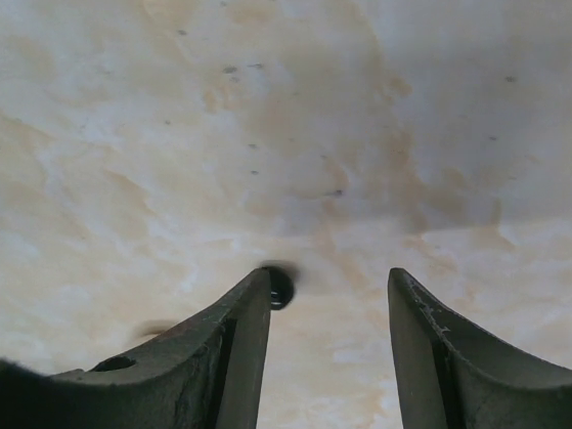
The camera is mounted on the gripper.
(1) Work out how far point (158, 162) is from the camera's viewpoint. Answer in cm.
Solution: 14.9cm
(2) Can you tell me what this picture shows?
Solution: Two black gripper fingers reach over a beige, marbled surface, with a small, shiny black object partly hidden behind the left one.
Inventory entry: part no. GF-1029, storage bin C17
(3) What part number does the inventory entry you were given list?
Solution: The part number is GF-1029.
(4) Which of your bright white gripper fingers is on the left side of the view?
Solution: Neither is white; both fingers are black.
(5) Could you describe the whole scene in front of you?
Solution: I'm looking at a pale beige surface with tan mottling and scattered dark specks, and a soft shadow falls across its upper part. My two black gripper fingers come in from the bottom. A small, glossy black object sits beside the left finger, and a blurry dark streak shows near the lower left.
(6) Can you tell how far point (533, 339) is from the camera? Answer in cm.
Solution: 19.9cm
